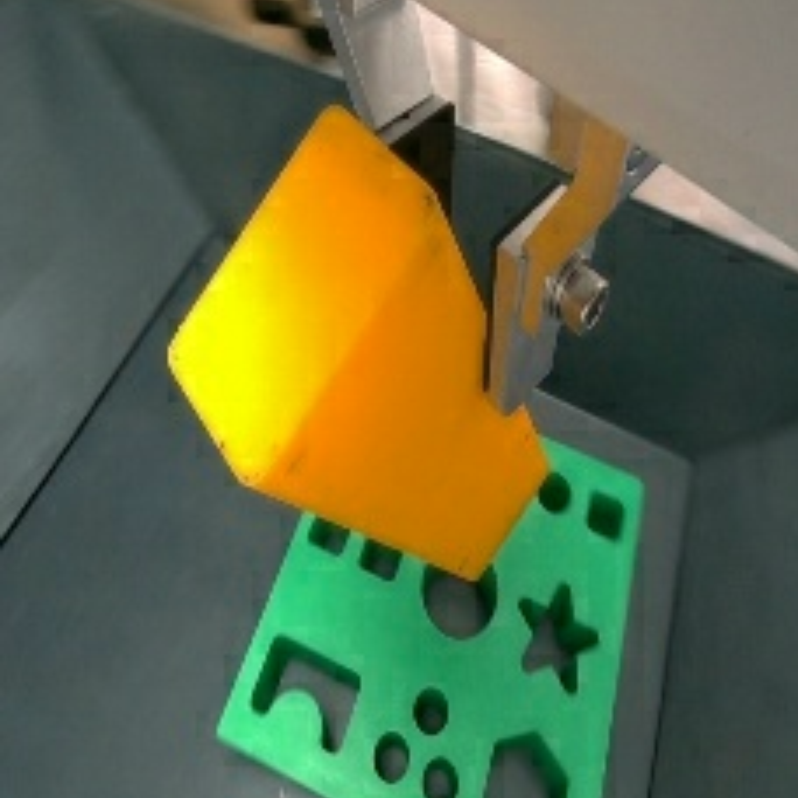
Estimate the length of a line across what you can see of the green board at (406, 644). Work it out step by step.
Physical size ~ 23.6 cm
Edges: (261, 625), (618, 674)
Apparent size = sqrt((618 - 261)**2 + (674 - 625)**2) = 360 px
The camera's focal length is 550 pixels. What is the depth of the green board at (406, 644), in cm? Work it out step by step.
Depth = focal length * physical size / apparent size = 550 * 23.6 / 360 = 36.1 cm
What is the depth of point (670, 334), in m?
0.43
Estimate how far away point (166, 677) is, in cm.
38.9
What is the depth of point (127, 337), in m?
0.49
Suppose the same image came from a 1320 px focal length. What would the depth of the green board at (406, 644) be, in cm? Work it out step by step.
Depth = focal length * physical size / apparent size = 1320 * 23.6 / 360 = 86.5 cm
